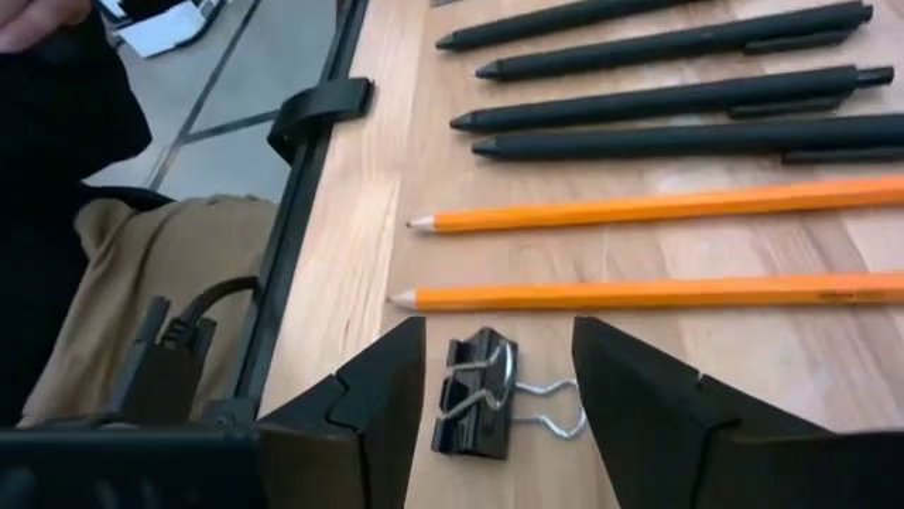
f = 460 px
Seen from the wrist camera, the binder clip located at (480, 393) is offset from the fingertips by 0.3cm left.
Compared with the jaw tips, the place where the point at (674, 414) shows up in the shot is lower.
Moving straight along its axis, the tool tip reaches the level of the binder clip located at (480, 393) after 0.7cm.
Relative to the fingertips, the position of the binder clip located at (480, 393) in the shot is lower.
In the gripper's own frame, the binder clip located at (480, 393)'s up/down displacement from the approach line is 2.2cm down.
